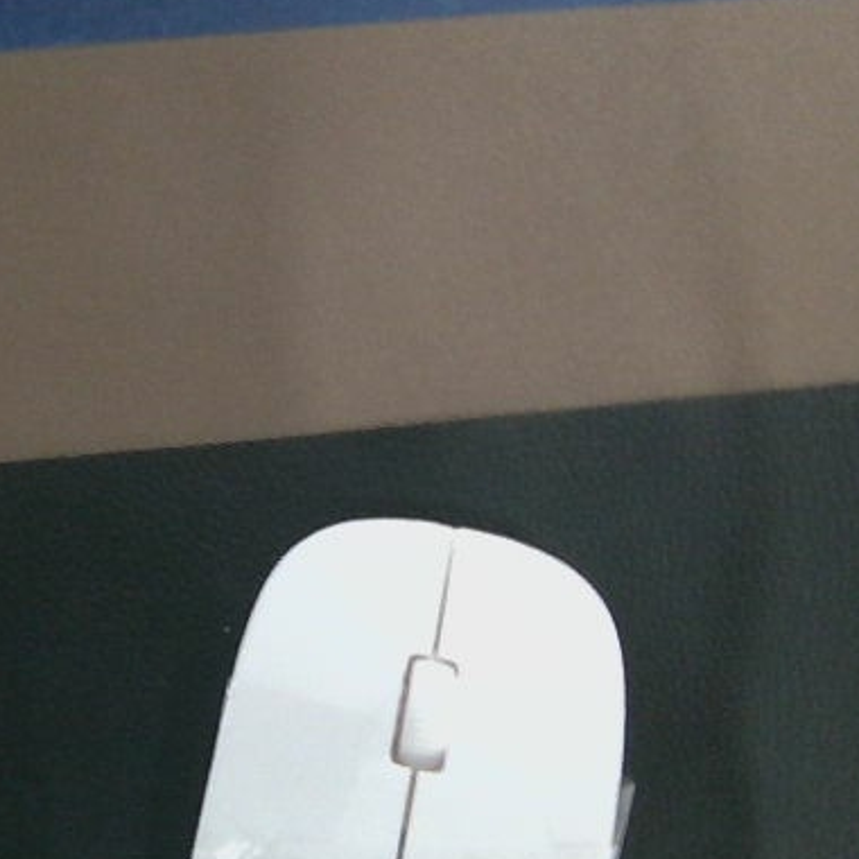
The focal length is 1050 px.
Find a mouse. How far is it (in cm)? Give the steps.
Pixel: (405, 853)
Edges: (209, 779), (616, 853)
Apparent size = √((616 - 209)² + (853 - 779)²) = 414 px
Physical size ≈ 5.7 cm
Distance from the camera = focal length × physical size / apparent size = 1050 × 5.7 / 414 = 14.5 cm
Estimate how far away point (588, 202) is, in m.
0.167
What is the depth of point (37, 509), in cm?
17.6
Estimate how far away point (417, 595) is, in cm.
15.2
